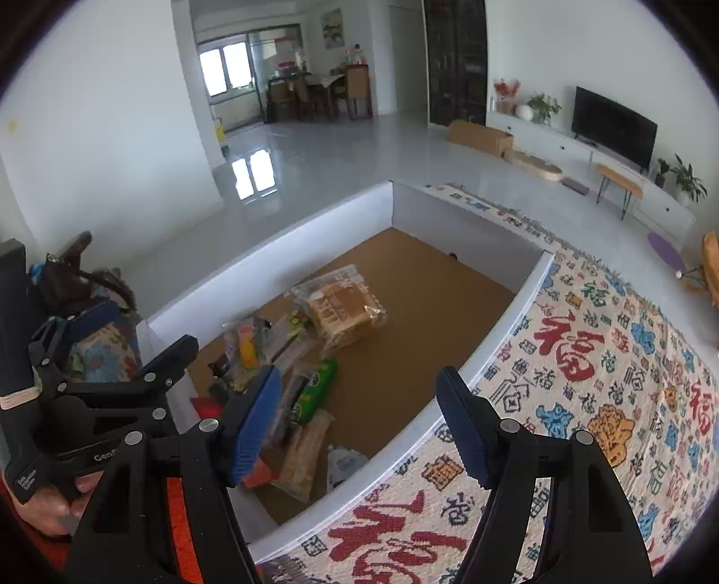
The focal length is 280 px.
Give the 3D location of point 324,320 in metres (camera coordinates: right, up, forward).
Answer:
(-0.039, -0.028, 0.343)

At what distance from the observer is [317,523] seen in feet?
0.479

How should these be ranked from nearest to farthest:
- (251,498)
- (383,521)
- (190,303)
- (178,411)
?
(383,521) < (251,498) < (178,411) < (190,303)

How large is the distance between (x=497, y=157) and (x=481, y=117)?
60.8 cm

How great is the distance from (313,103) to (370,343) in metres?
4.303

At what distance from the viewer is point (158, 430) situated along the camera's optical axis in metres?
0.093

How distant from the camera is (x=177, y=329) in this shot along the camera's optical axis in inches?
13.70

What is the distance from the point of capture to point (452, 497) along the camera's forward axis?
21.2 cm

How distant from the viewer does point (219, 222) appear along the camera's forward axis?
183.2 cm

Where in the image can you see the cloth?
[607,360]

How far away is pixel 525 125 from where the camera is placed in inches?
76.02

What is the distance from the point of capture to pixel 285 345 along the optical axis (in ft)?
1.221

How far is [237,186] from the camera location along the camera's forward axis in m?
2.217

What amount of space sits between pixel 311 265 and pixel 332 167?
2052 millimetres

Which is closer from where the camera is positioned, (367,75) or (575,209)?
(575,209)

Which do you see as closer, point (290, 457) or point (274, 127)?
point (290, 457)

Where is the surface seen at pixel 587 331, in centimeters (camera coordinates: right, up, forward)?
(35.3, -5.2, 31.3)

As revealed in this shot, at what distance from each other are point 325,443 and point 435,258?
329 mm
